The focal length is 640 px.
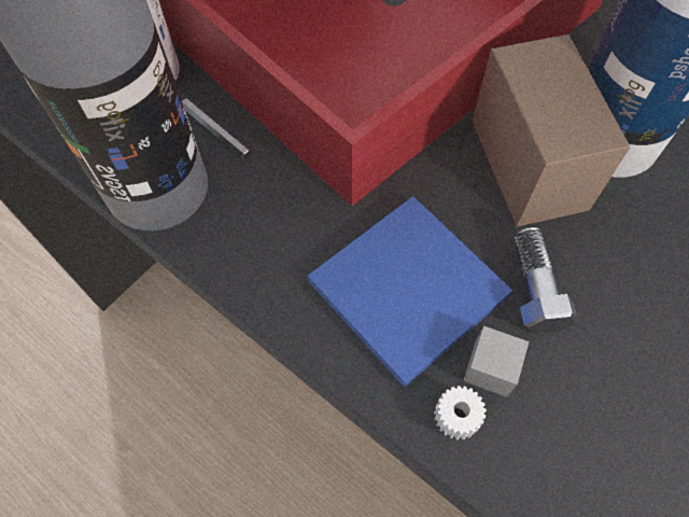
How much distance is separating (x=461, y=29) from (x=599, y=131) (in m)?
0.195

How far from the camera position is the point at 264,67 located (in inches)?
17.20

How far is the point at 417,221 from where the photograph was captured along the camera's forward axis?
45.7 centimetres

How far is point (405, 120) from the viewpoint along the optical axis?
0.439 meters

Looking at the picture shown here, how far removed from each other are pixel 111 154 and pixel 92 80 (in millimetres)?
62

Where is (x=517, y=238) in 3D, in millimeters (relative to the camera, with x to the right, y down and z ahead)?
(119, -14, 441)

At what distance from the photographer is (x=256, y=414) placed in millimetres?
1253

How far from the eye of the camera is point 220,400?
1.266 m

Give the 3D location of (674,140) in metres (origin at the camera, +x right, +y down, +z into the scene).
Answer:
(0.259, -0.092, 0.500)

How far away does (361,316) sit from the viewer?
1.394 feet

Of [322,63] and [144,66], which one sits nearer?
[144,66]

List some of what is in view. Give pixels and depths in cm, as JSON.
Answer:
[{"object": "gear", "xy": [466, 405], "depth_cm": 39.4}, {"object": "box", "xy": [546, 129], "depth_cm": 40.7}, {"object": "bolt", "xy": [542, 287], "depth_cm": 41.7}]

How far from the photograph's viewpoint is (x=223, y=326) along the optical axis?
1.335 meters

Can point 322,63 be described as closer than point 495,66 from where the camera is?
No

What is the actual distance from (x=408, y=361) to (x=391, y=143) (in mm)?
151

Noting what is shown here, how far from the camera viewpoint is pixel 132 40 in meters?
0.329

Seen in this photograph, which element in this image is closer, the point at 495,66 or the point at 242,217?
the point at 495,66

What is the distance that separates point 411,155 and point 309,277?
0.425 feet
